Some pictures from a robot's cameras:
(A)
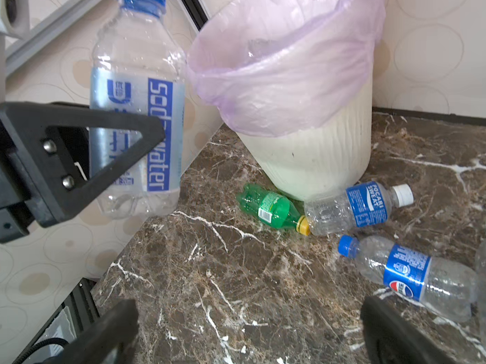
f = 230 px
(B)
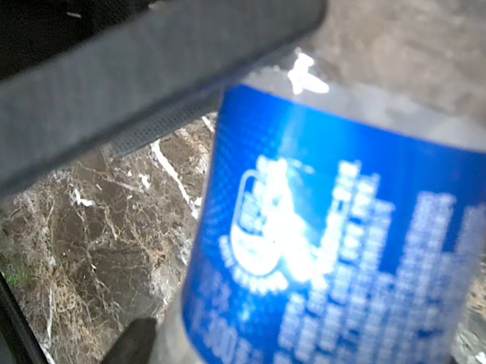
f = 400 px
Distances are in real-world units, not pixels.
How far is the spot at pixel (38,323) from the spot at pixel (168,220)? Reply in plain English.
Straight line: 156 mm.
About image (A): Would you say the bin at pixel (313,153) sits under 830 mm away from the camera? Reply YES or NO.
YES
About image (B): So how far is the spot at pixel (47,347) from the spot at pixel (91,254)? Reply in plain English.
They're about 82 mm apart.
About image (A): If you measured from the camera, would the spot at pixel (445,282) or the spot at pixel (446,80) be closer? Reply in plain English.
Going with the spot at pixel (445,282).
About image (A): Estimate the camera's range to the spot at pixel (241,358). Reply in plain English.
The spot at pixel (241,358) sits about 373 mm away.
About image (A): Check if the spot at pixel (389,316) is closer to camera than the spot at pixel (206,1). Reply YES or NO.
YES
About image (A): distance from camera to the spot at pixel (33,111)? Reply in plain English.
It's 126 mm away.
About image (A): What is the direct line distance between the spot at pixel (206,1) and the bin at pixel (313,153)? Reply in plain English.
Estimated: 548 mm.
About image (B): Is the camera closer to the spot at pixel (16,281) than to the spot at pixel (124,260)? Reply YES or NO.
NO
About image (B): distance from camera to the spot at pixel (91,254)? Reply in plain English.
Close to 325 mm.
